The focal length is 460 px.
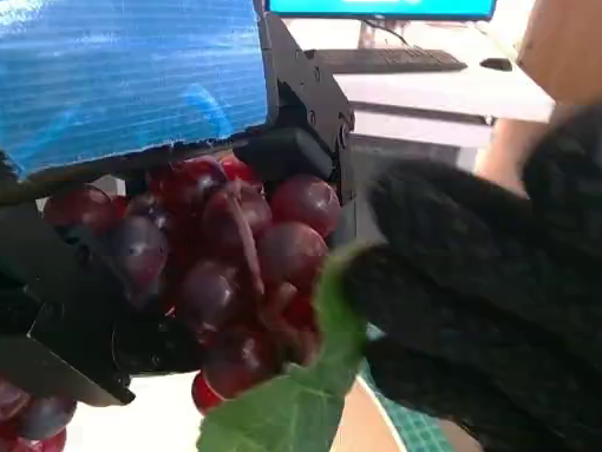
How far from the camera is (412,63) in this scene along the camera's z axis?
130.7cm

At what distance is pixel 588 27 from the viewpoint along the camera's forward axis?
2741 millimetres

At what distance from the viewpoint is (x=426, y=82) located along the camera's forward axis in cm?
122.9

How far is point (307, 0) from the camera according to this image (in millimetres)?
1151

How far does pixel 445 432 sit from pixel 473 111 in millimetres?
969

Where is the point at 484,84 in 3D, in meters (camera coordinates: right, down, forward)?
(0.472, -0.366, 1.218)

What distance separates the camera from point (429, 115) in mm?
1256

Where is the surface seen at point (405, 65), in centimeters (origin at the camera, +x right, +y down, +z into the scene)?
(28.8, -44.5, 129.5)

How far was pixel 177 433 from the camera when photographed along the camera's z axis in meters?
0.338

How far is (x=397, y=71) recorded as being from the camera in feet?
4.237

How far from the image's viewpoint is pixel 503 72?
1.342 meters
